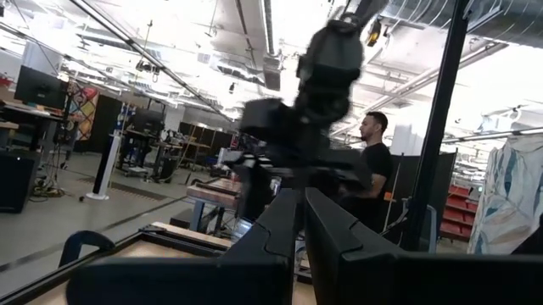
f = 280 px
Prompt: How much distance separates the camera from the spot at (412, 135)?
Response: About 436.8 centimetres.

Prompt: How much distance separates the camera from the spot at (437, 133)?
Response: About 74.1 centimetres.

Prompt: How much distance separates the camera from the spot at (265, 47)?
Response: About 412.2 centimetres.

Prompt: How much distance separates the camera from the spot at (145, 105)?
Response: About 515.2 centimetres.

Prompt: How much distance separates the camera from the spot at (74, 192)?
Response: About 353.8 centimetres.

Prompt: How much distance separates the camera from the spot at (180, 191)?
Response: About 471.6 centimetres.

